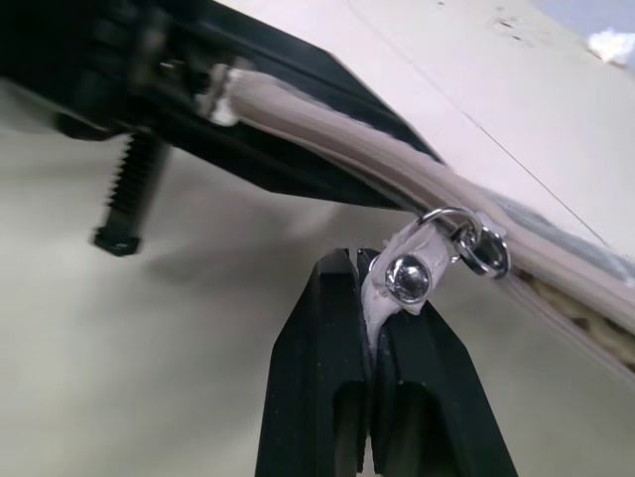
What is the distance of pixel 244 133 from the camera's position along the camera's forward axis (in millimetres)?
85

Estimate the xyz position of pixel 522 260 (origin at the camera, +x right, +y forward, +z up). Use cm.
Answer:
(3.8, 7.1, -0.5)

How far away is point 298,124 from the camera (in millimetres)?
74

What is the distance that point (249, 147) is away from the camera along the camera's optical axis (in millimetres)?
86

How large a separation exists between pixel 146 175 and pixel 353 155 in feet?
0.219

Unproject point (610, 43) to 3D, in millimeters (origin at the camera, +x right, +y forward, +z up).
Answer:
(371, 486, 240)

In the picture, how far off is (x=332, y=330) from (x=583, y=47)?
58.2 centimetres

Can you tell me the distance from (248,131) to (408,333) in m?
0.053

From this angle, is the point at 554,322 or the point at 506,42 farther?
the point at 506,42

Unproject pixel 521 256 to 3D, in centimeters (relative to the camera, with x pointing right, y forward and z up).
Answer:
(3.8, 7.1, -0.4)

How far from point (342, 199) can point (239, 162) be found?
2.5 centimetres

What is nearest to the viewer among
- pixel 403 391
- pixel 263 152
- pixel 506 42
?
pixel 403 391

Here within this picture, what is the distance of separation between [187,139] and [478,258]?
2.72 inches

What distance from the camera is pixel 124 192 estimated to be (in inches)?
4.49

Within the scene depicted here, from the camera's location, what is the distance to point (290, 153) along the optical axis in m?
0.084

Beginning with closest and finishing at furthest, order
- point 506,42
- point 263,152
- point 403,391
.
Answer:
point 403,391
point 263,152
point 506,42

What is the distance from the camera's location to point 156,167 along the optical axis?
0.111 m

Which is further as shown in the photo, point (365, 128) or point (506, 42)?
point (506, 42)

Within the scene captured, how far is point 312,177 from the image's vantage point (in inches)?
3.48

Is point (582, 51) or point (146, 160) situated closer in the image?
point (146, 160)

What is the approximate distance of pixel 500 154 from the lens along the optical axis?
0.264m

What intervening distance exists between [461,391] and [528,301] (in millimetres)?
25

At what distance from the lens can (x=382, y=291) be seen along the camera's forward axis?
0.067 metres
